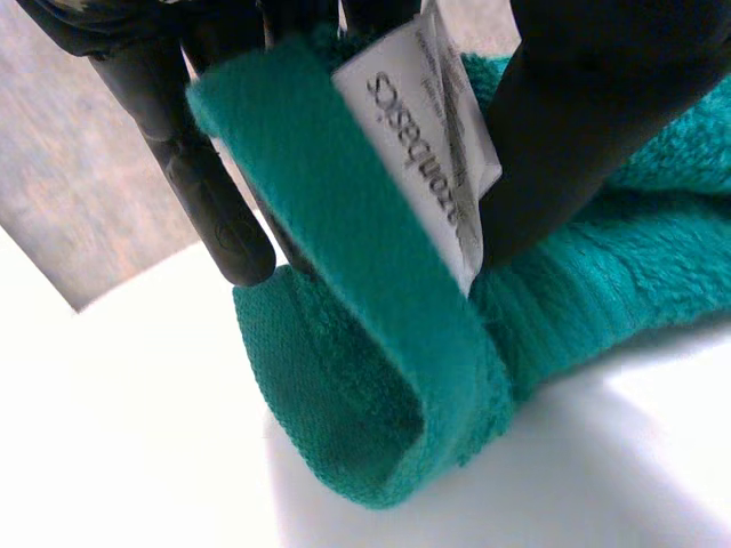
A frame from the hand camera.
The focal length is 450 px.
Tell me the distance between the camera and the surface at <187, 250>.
0.594 m or so.
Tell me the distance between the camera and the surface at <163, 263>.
0.594 m or so.
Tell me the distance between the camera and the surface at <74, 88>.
0.522 m or so.
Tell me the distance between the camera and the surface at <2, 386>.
0.405 m or so.
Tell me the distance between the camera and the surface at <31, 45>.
0.500 m or so.
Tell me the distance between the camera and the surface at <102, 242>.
0.584 m or so.
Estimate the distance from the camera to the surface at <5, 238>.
Looks like 0.532 m.
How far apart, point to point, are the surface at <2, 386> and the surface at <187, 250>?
Estimated: 0.251 m.
